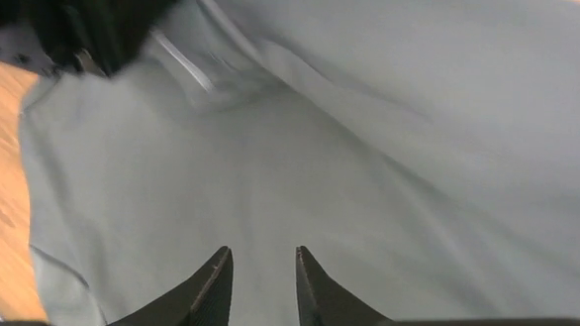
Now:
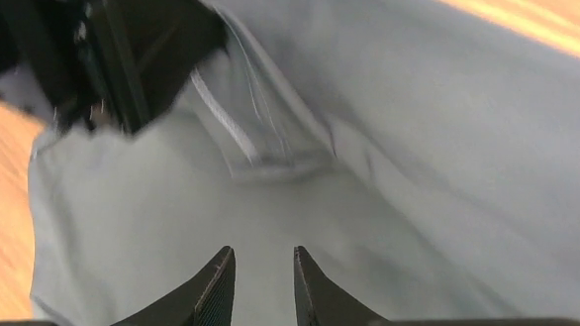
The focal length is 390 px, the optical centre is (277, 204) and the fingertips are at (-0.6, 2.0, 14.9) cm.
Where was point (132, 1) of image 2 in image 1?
out of view
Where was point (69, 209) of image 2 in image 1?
[57, 161]
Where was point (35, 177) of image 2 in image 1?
[24, 134]
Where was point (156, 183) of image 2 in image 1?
[130, 125]
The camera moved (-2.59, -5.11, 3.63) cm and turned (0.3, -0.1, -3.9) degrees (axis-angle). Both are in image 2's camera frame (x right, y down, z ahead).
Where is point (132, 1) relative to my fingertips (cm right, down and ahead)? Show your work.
Match in image 1: out of view, so can't triangulate
Depth by eye ~ 13.6 cm
Right of the camera ~ -5.2 cm
Down from the camera ~ -7.2 cm
Offset = (right, down, depth) - fingertips = (-5.2, -7.2, 13.6) - (-0.6, 2.0, 14.9) = (-4.6, -9.2, -1.3) cm
Between the fingers? no
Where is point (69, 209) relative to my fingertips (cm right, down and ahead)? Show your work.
Match in image 1: (57, 161)
Lens distortion: small
With the camera's turn undone = (57, 161) rotated by (-0.3, 0.1, 3.9) degrees = (61, 148)
Disparity in y = 148 - 209 = -61 px
Pixels from centre = 148 - 204 = -56 px
Depth = (focal length * move down - pixels from centre * move ahead) / disparity = (390 * (-5.11) - (-56) * 3.63) / (-61) = (-1992.9 - (-203.28)) / (-61) = -1789.62 / (-61) = 29.3 cm
Right of the camera ~ -15.8 cm
Down from the camera ~ 0.4 cm
Offset = (right, down, depth) - fingertips = (-15.8, 0.4, 29.3) - (-0.6, 2.0, 14.9) = (-15.2, -1.6, 14.4) cm
Between the fingers? no
